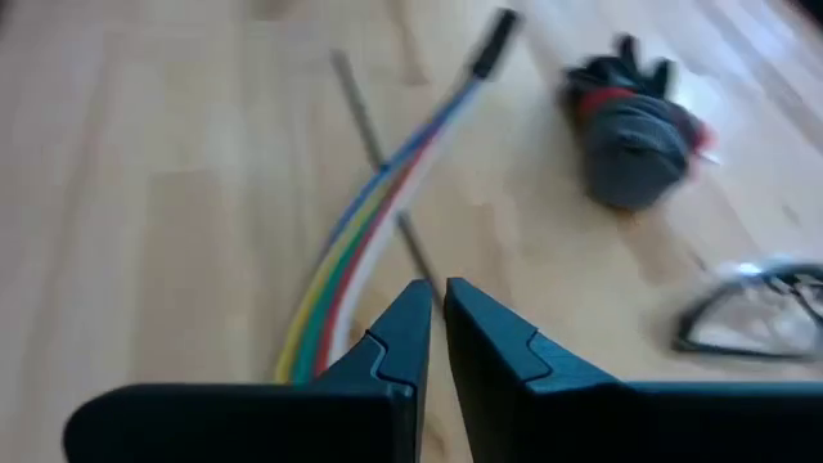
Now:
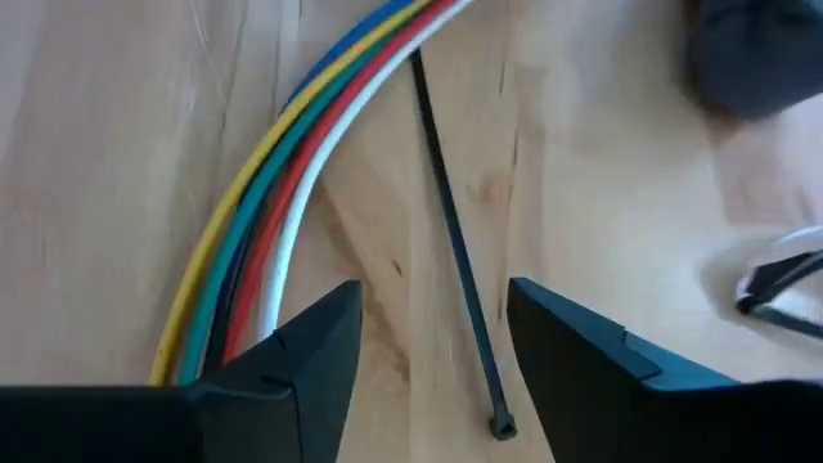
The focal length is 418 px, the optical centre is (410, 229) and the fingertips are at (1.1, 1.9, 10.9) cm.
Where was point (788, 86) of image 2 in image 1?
[649, 189]
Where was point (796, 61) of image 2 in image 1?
[649, 174]
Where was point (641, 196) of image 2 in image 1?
[583, 279]
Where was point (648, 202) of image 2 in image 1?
[589, 282]
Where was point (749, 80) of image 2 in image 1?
[628, 186]
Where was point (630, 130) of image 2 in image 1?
[562, 234]
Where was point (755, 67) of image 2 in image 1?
[628, 179]
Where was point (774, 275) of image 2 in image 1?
[691, 318]
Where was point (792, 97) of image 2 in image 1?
[654, 195]
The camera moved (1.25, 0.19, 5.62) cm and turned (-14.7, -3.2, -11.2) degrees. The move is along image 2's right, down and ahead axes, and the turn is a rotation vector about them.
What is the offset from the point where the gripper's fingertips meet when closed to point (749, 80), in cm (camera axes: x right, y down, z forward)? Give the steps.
Match in image 1: (628, 186)
Lens distortion: small
Without the rotation = (628, 186) rotated by (14.7, 3.2, 11.2) degrees = (686, 120)
Shift in x = 686 - 749 = -63 px
Pixels from centre = 686 - 410 = 276 px
Depth = (focal length * move right - pixels from centre * move ahead) / shift = (418 * 1.25 - 276 * 5.62) / (-63) = (522.5 - 1551.12) / (-63) = -1028.62 / (-63) = 16.3 cm
Right of the camera ~ 13.4 cm
Down from the camera ~ -5.9 cm
Offset = (right, down, depth) - fingertips = (13.4, -5.9, 16.3) - (1.1, 1.9, 10.9) = (12.3, -7.8, 5.4) cm
Between the fingers? no
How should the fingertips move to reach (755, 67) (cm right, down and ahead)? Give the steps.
Match in image 1: (628, 179)
Lens distortion: small
Without the rotation = (628, 179) rotated by (14.7, 3.2, 11.2) degrees = (689, 113)
Shift in x = 689 - 755 = -66 px
Pixels from centre = 689 - 410 = 279 px
Depth = (focal length * move right - pixels from centre * move ahead) / shift = (418 * 1.25 - 279 * 5.62) / (-66) = (522.5 - 1567.98) / (-66) = -1045.48 / (-66) = 15.8 cm
Right of the camera ~ 13.2 cm
Down from the camera ~ -6.3 cm
Offset = (right, down, depth) - fingertips = (13.2, -6.3, 15.8) - (1.1, 1.9, 10.9) = (12.1, -8.2, 4.9) cm
Between the fingers? no
